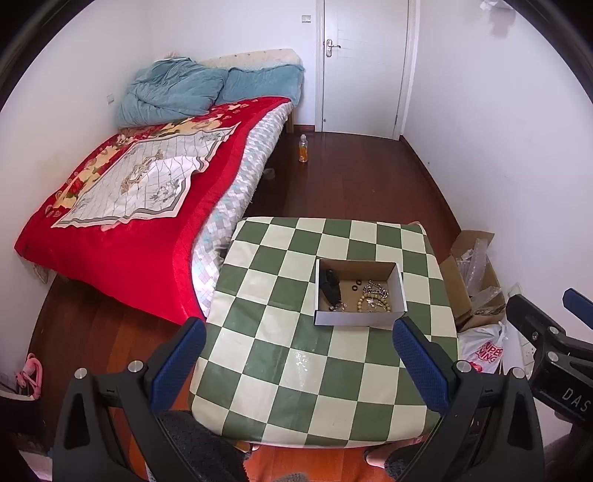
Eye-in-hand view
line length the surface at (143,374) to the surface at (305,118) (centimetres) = 255.0
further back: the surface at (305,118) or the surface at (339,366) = surface at (305,118)
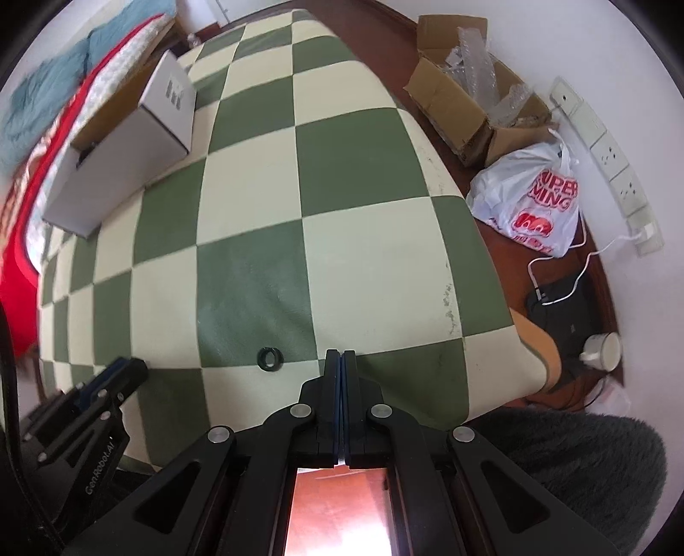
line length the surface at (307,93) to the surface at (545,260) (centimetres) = 65.8
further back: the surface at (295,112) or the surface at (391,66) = surface at (391,66)
